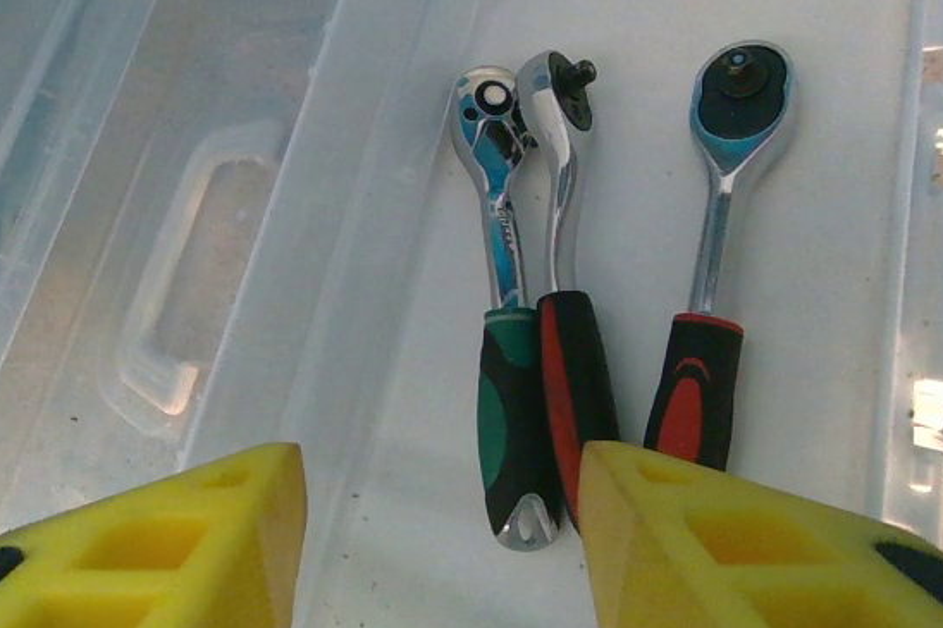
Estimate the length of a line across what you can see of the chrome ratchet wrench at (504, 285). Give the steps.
True span ≈ 15.2 cm
Edge pixels: (485, 67), (528, 548)
Apparent span = √((528 − 485)² + (548 − 67)²) = 483 px
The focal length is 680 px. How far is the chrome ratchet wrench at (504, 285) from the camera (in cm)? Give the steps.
Depth = focal length × true span / apparent span = 680 × 15.2 / 483 = 21.4 cm
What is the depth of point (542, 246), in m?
0.212
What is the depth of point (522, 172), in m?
0.227
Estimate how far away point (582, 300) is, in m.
0.193
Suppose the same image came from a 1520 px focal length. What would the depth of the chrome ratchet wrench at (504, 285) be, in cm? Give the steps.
Depth = focal length × true span / apparent span = 1520 × 15.2 / 483 = 47.8 cm
